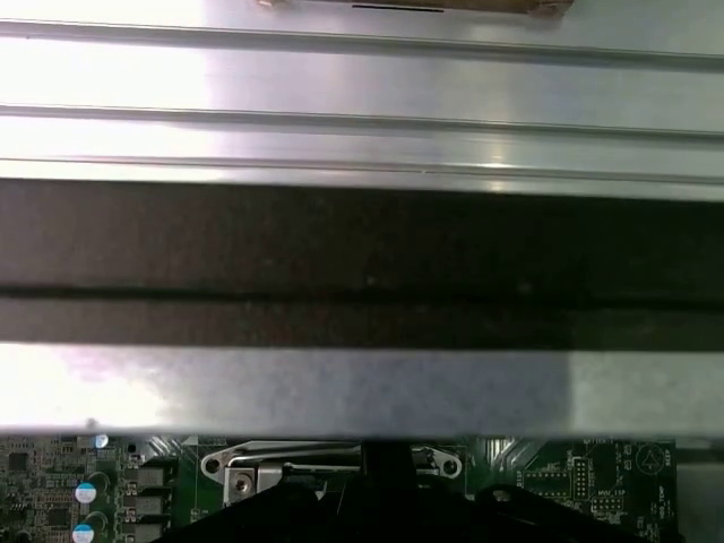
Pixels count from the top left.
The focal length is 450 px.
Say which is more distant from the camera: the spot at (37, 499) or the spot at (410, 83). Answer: the spot at (410, 83)
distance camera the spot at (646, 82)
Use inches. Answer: 8.7 in
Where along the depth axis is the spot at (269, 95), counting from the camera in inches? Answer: 8.3 in
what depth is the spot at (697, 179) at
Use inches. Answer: 8.8 in
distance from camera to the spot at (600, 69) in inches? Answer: 8.7 in
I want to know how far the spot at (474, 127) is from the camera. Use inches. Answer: 8.6 in
